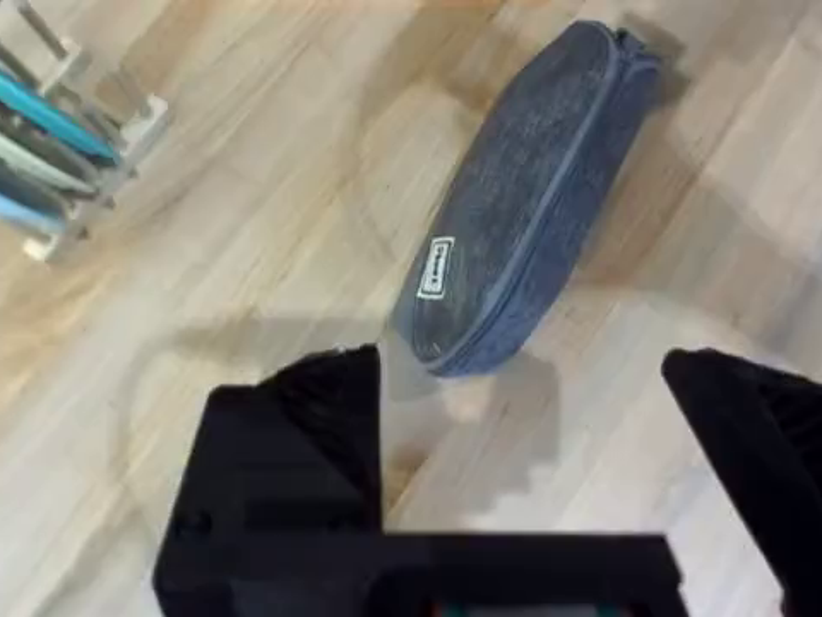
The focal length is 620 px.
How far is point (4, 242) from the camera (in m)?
0.392
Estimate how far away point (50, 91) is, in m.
0.394
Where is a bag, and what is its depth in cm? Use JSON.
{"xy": [524, 196], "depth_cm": 33.3}
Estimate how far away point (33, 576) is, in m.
0.367
